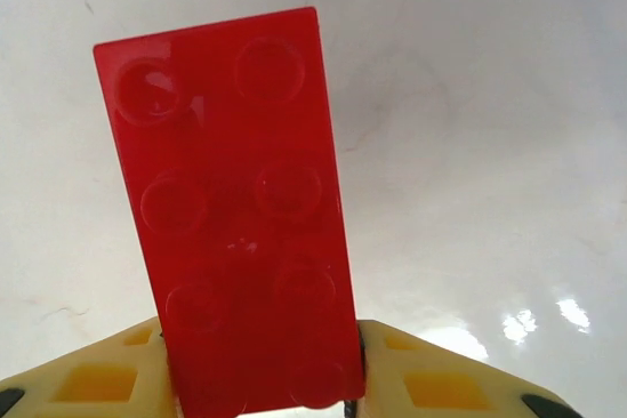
> What's the overall length of the red lego in millimetres? Number only.
58
> To grasp the red lego, what opening width is needed in millimetres? Number only.
29
> Give me the depth of the red lego. [millimetres] Number only.
60
